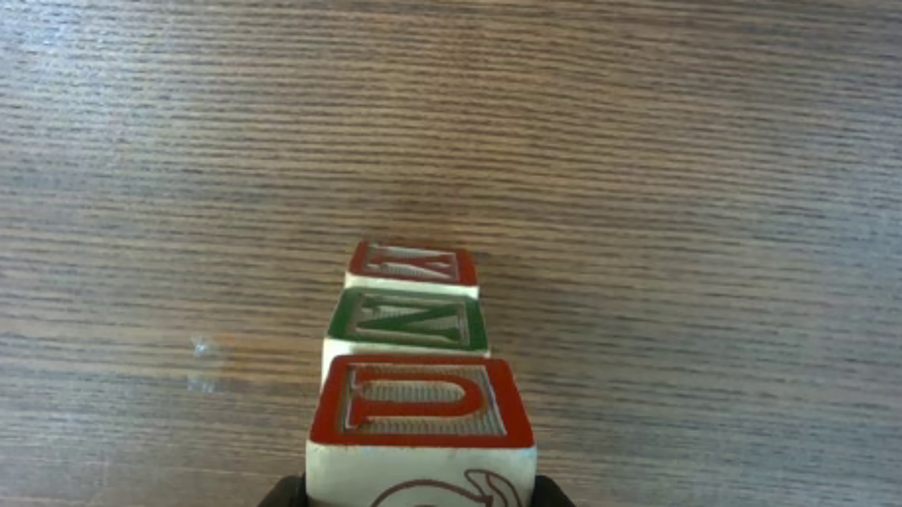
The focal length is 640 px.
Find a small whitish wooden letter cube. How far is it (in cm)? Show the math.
Location: (421, 458)
Edges: (308, 492), (529, 492)
Size in pixels = 529 − 308 = 221 px
Real size ≈ 2.8 cm
Depth = focal length × real size ÷ size in pixels = 640 × 2.8 ÷ 221 = 8.1 cm
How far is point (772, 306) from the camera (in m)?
0.18
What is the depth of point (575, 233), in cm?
17.0
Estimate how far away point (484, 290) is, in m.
0.17
